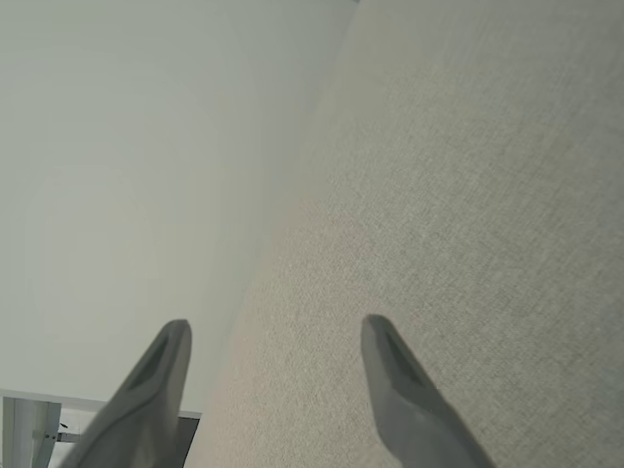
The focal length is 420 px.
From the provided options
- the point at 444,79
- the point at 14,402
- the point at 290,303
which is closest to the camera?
the point at 444,79

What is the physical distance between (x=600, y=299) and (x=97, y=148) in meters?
0.71

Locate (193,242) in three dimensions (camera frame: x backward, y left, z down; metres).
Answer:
(-0.786, 0.225, 0.016)

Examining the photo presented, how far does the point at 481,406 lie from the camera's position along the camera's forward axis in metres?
0.16

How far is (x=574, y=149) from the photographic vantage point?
0.493ft

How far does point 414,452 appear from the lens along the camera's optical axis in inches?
3.00

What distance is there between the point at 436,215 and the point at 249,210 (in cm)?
60.2

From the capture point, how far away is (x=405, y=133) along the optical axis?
25.1 cm

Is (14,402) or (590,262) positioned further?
(14,402)

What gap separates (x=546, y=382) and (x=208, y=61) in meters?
0.65

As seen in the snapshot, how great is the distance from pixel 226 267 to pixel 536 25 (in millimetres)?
713

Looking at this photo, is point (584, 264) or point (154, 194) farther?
point (154, 194)

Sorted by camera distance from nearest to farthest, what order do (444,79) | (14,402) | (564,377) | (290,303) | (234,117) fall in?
(564,377)
(444,79)
(290,303)
(234,117)
(14,402)

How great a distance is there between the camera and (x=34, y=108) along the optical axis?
2.048 ft

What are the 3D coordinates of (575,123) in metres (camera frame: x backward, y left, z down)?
(-0.152, -0.089, -0.037)

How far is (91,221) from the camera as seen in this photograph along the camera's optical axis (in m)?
0.72

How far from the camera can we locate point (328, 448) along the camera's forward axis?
238 mm

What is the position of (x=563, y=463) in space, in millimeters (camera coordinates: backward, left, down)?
(-130, -76, 70)

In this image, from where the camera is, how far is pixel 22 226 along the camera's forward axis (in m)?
0.70

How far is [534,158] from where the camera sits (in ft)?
0.54

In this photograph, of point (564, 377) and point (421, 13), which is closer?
point (564, 377)

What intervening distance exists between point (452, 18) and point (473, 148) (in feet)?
0.29

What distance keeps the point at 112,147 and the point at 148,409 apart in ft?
2.29
